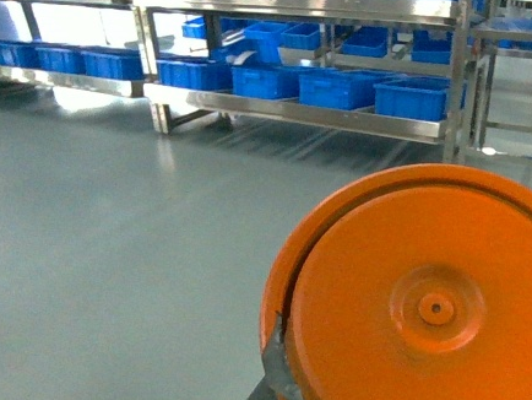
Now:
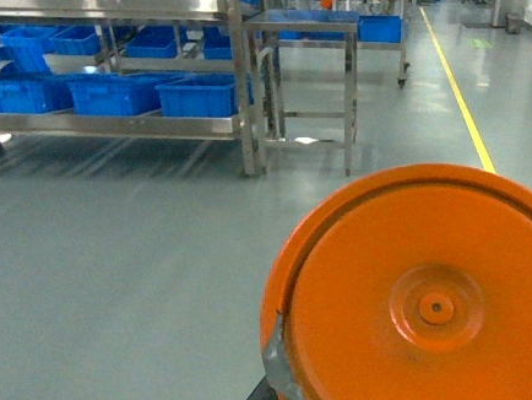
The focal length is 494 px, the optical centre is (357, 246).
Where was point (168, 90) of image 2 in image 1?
[385, 89]
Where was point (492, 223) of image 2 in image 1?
moved
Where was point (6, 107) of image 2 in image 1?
[246, 91]
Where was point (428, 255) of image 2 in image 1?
moved
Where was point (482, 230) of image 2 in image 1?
moved
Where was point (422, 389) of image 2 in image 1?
moved
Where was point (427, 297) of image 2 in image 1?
moved
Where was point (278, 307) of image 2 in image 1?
moved
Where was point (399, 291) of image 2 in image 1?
moved
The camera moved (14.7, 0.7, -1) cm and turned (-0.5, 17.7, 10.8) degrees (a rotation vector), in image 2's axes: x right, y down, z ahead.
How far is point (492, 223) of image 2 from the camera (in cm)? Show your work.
In image 1: it moved, so can't triangulate
Depth by eye ≈ 6.8 cm
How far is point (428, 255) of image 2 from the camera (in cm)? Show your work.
In image 1: it moved, so can't triangulate
Depth by eye ≈ 7.0 cm
